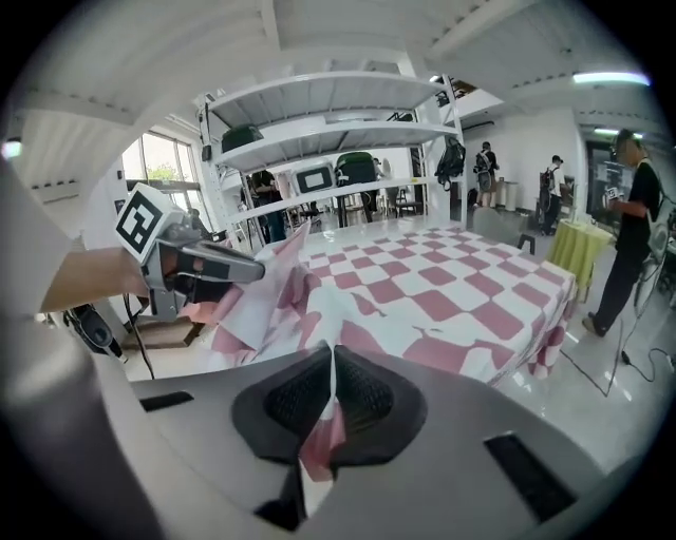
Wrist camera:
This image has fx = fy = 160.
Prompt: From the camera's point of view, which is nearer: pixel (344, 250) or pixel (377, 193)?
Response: Pixel (344, 250) is in front.

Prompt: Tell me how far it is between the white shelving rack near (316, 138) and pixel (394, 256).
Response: Straight line: 107.7 centimeters.

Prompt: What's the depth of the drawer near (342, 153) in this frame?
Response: The camera can't see the drawer from here.

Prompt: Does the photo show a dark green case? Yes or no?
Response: Yes.

